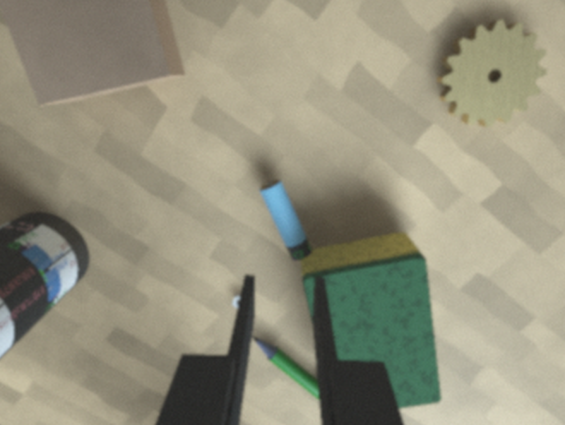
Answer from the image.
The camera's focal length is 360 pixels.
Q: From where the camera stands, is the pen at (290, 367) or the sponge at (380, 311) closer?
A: the sponge
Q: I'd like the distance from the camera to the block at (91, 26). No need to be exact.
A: 17 cm
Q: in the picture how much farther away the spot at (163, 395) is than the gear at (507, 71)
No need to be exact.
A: 9 cm
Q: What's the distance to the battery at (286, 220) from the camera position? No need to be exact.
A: 21 cm
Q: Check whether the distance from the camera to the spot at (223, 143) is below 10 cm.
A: no
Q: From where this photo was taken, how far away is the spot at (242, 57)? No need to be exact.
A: 20 cm
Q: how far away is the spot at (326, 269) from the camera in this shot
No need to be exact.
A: 21 cm
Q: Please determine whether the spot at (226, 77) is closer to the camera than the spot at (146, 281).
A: yes
